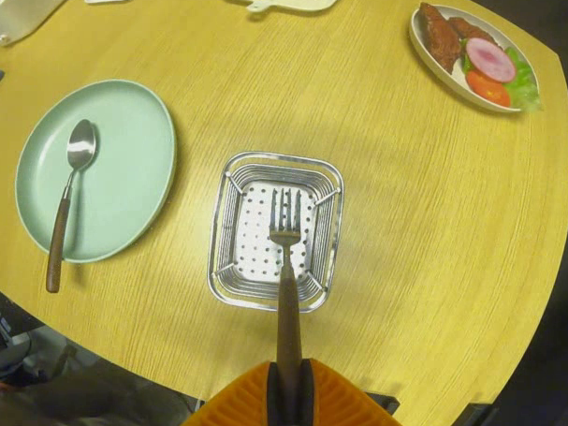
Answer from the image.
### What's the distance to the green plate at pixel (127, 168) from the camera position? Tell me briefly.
The green plate at pixel (127, 168) sits 281 millimetres from the camera.

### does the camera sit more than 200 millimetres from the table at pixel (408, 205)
Yes.

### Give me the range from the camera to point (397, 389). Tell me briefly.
Point (397, 389) is at a depth of 260 millimetres.

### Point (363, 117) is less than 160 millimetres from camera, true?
No.

